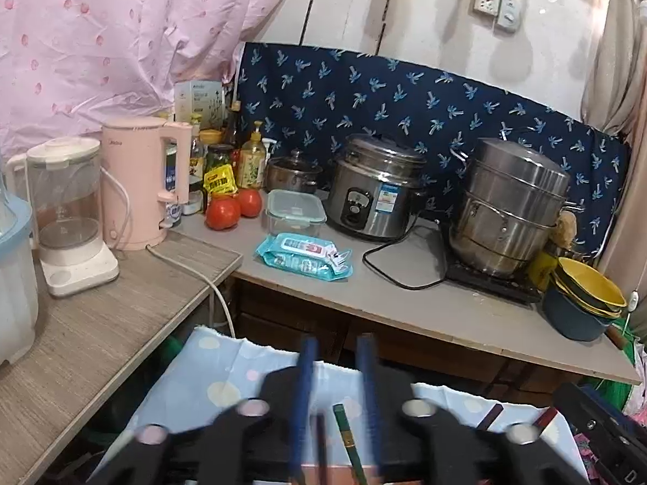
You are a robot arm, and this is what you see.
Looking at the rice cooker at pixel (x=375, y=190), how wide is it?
roughly 22.3 centimeters
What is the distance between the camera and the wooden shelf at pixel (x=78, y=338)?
35.7 centimeters from the camera.
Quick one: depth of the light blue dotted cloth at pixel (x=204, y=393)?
About 39.8 centimeters.
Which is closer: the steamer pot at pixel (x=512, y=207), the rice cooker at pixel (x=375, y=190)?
the steamer pot
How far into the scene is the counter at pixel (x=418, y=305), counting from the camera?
Depth: 69.4 centimeters.
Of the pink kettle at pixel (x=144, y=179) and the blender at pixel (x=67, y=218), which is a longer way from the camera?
Farther: the pink kettle
